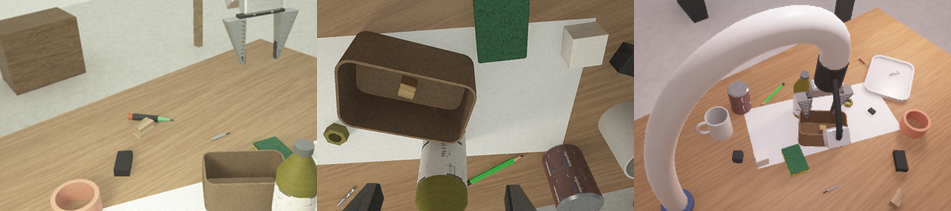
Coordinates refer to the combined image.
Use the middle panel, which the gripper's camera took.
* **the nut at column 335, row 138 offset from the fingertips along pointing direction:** 252 mm
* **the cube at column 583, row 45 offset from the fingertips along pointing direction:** 217 mm
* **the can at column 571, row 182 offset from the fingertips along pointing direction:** 188 mm
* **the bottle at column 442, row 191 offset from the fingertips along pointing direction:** 121 mm
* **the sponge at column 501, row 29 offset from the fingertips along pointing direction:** 229 mm
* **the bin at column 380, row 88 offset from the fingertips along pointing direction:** 252 mm
